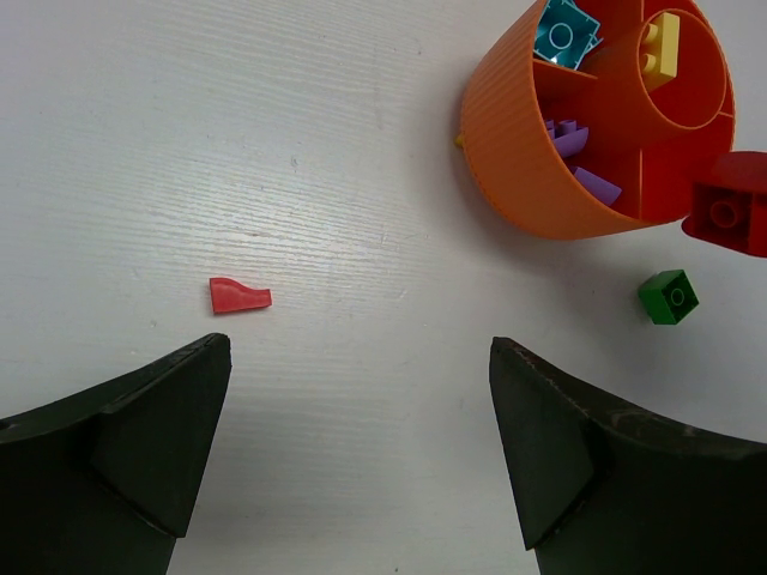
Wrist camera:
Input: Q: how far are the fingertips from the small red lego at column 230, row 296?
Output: 5.2 inches
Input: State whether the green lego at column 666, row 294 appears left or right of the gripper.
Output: right
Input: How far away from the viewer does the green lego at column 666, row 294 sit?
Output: 14.1 inches
